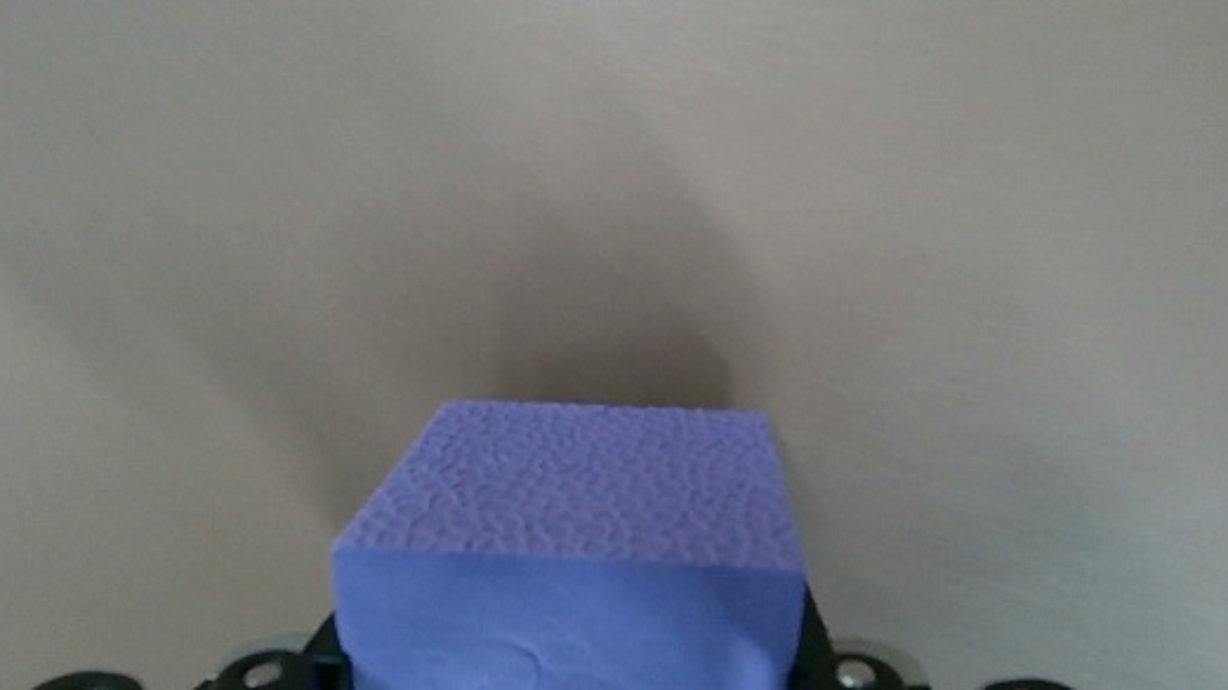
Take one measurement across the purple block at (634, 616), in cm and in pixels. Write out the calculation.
Physical size ~ 6.0 cm
Edge pixels: (338, 616), (800, 616)
Apparent size = 800 - 338 = 462 px
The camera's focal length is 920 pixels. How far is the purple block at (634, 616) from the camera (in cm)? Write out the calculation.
Depth = focal length * physical size / apparent size = 920 * 6.0 / 462 = 11.9 cm
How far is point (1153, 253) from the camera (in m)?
0.172
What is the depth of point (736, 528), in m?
0.123
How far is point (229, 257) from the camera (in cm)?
18.5
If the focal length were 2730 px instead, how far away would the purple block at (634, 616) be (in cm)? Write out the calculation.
Depth = focal length * physical size / apparent size = 2730 * 6.0 / 462 = 35.5 cm
